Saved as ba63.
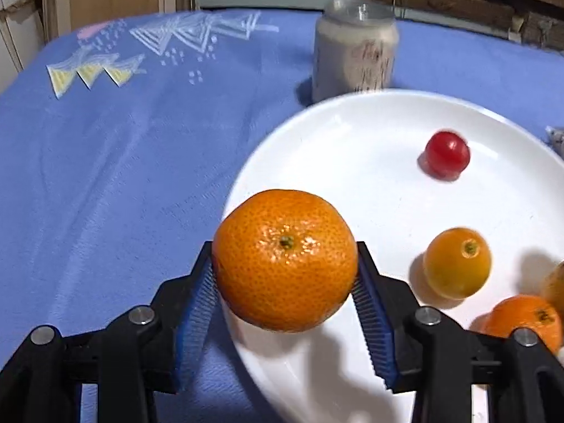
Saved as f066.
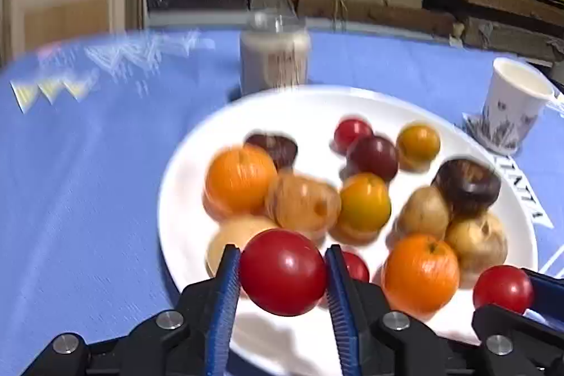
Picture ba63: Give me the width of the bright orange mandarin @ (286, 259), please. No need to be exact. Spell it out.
Forty-four millimetres.

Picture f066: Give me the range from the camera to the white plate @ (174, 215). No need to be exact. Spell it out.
One hundred ninety-eight millimetres.

